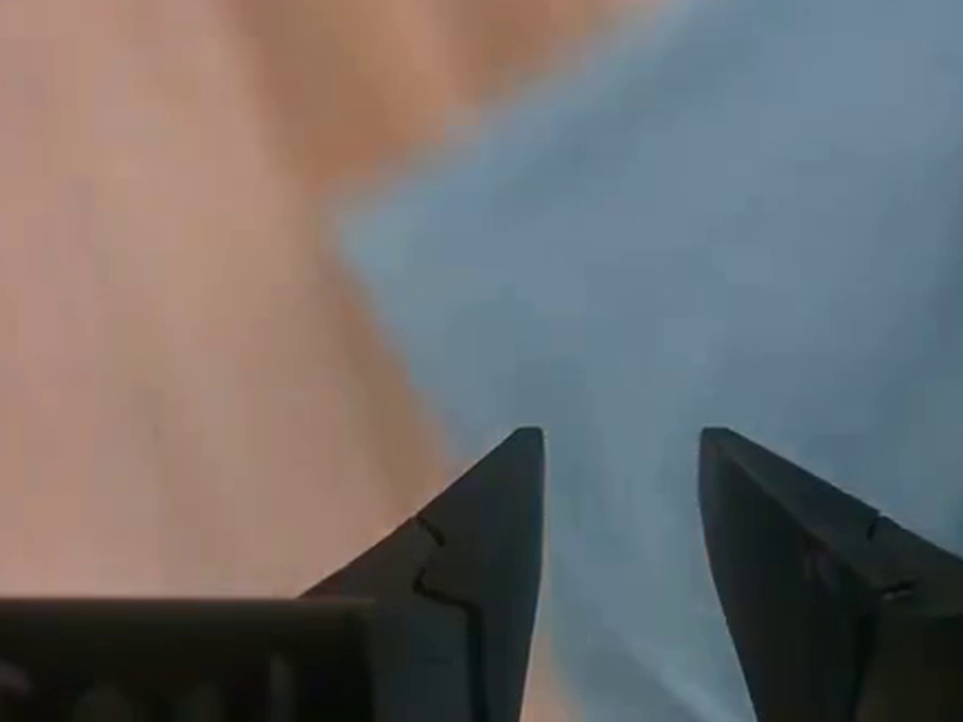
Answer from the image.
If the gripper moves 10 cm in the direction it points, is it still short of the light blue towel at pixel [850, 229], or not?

No

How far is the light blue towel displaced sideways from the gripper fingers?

Right: 4.9 cm

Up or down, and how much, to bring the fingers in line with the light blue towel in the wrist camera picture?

Up: 2.5 cm

